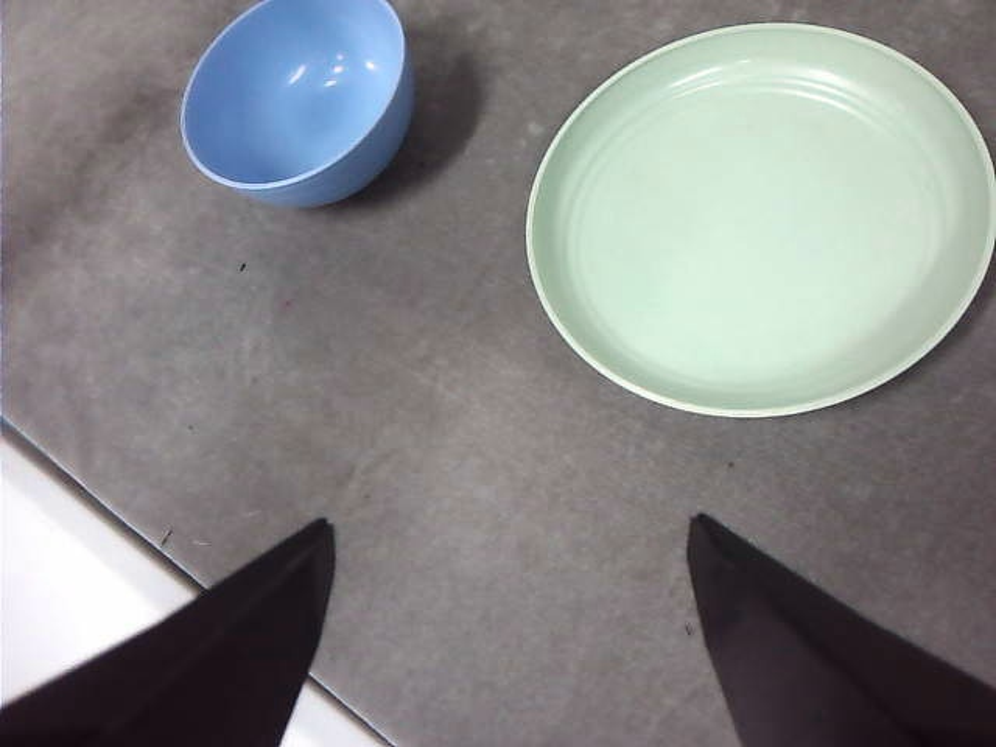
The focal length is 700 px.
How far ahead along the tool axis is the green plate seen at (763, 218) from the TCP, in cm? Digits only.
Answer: 23.5
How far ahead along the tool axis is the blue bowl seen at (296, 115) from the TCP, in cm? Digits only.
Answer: 35.7
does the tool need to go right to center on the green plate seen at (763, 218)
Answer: Yes.
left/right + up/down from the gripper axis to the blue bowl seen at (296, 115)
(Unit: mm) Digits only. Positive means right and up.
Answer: (-132, 62)
